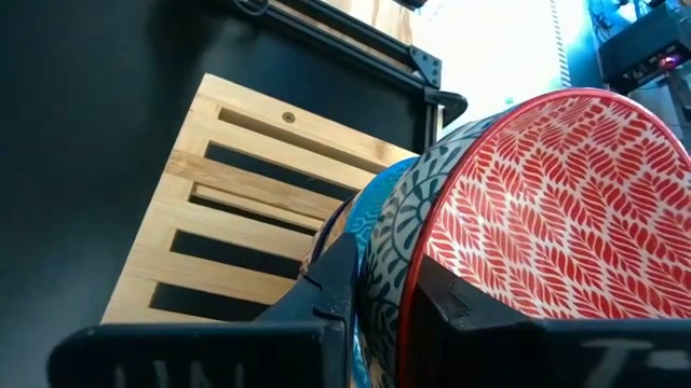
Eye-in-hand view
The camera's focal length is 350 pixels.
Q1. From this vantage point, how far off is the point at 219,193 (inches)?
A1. About 7.7 in

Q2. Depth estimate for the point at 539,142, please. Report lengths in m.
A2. About 0.122 m

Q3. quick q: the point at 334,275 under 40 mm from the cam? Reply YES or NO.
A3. NO

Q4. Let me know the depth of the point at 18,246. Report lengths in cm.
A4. About 28.5 cm

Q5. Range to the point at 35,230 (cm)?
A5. About 29.3 cm

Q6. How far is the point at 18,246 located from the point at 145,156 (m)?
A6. About 0.124 m

